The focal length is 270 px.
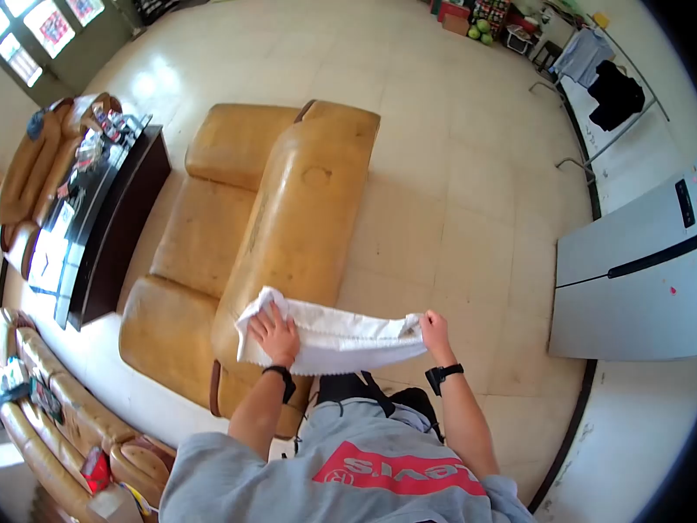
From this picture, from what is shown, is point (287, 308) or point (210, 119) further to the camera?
point (210, 119)

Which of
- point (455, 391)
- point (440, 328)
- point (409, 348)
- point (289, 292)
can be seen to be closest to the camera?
point (455, 391)

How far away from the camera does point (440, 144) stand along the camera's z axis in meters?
1.88

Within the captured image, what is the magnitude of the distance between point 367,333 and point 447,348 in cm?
22.4

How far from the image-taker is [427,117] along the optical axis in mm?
1886

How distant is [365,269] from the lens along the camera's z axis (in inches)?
65.30

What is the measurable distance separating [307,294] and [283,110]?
102.5 centimetres

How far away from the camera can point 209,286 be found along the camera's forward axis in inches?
45.57

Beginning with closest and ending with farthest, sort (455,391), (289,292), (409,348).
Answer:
1. (455,391)
2. (409,348)
3. (289,292)

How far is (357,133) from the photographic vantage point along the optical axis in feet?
2.90

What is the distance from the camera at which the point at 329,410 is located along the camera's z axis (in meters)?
0.54

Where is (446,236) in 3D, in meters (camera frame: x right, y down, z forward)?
(0.639, -0.163, 1.660)

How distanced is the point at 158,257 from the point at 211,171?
0.54 meters

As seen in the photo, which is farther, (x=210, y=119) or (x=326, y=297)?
(x=210, y=119)

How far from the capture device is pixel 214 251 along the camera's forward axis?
1.17 meters

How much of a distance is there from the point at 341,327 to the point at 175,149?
1975 millimetres

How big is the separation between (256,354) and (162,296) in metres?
0.67

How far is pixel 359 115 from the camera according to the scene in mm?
959

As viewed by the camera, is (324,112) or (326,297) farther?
(324,112)

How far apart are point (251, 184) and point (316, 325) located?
0.82 metres

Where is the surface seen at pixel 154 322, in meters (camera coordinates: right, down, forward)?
(-0.867, 0.282, 0.947)

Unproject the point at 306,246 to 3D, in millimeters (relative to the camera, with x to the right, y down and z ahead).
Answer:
(-118, -41, 745)

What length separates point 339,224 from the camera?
772mm
